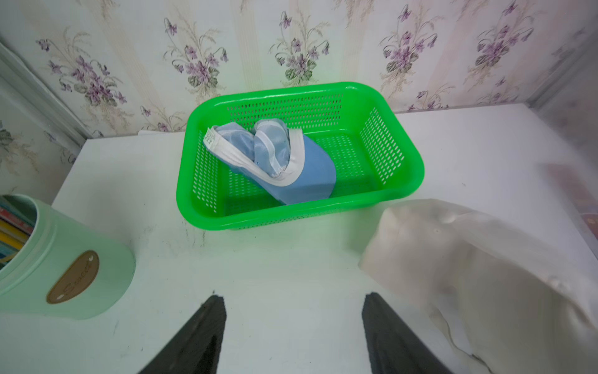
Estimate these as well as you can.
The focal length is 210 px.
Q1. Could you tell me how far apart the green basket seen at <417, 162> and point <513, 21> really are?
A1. It comes to 410 millimetres.

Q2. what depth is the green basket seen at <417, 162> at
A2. Roughly 326 millimetres.

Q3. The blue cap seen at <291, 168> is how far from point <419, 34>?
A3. Straight line: 378 millimetres.

